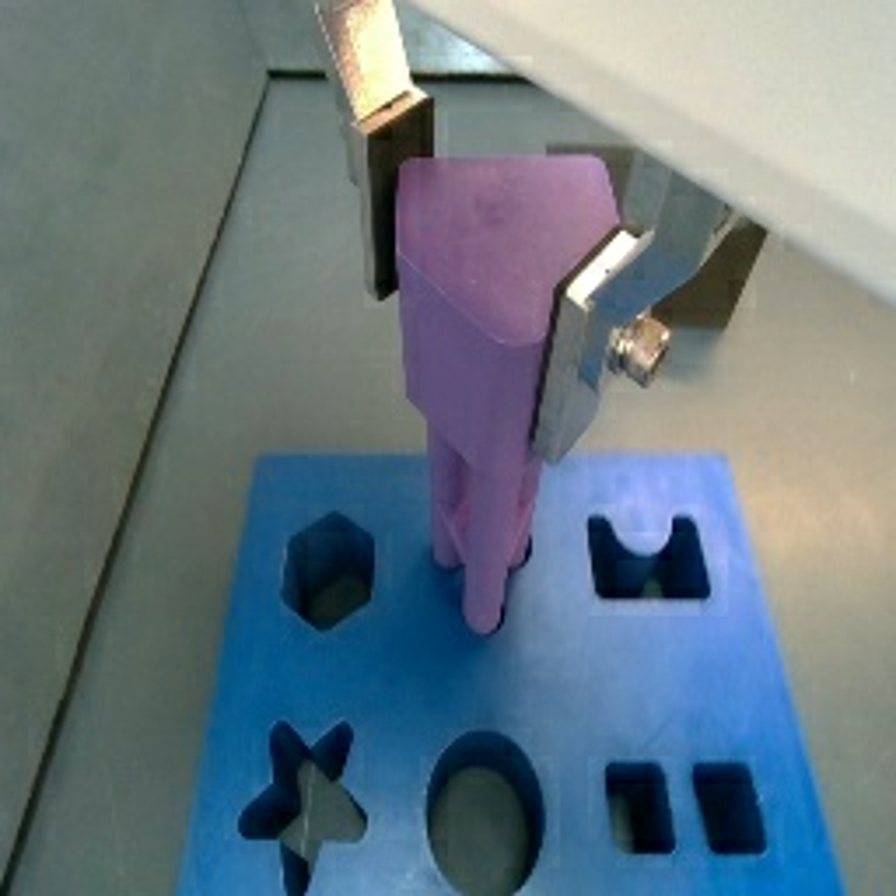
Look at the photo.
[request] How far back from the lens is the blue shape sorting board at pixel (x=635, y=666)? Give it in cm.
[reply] Roughly 21.7 centimetres
